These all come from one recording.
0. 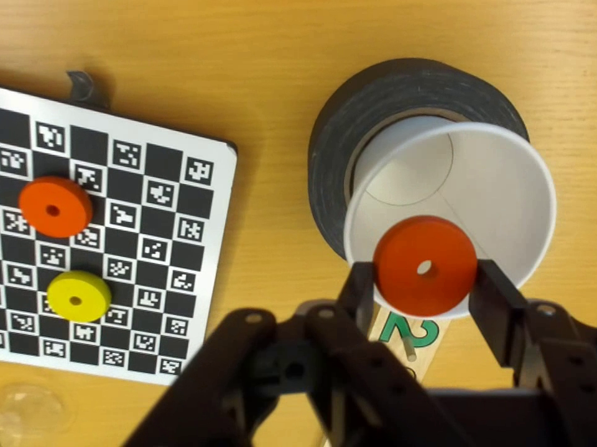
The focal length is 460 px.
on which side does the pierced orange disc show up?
right

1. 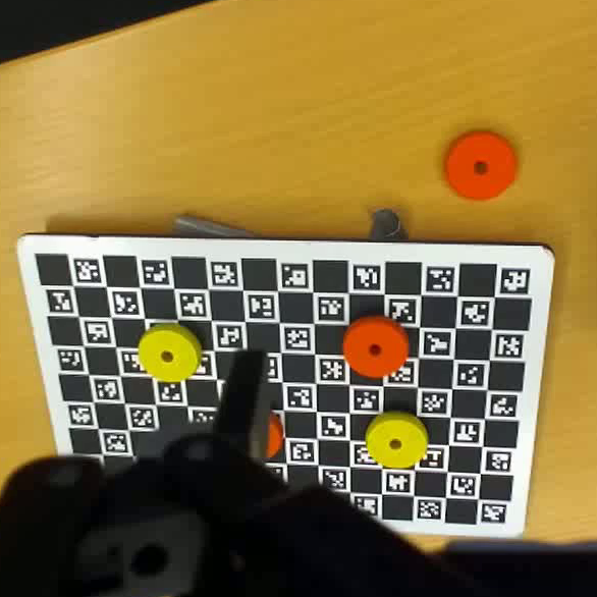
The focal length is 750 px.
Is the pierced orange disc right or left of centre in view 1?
right

